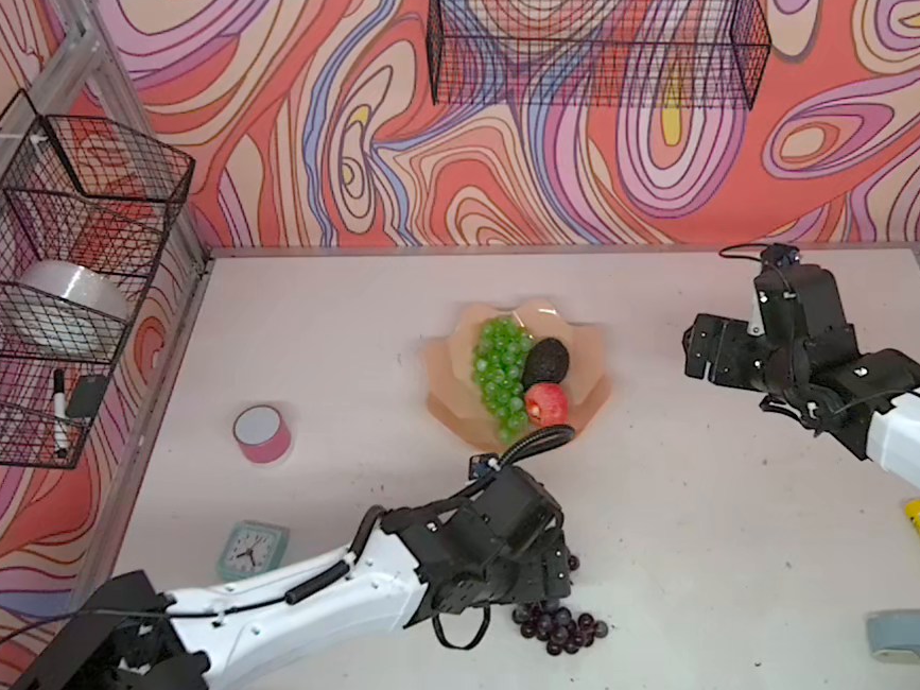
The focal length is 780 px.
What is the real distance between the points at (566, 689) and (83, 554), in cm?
61.5
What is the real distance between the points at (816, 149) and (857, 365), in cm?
63.0
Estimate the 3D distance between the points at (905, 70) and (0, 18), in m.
1.10
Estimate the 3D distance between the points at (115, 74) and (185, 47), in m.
0.10
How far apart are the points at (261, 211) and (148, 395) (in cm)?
32.0
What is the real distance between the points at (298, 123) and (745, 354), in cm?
71.0
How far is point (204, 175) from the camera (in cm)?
115.7
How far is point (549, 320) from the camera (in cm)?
109.2
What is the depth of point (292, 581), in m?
0.51
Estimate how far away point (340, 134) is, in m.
1.11
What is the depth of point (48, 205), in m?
0.76
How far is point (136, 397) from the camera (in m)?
1.09
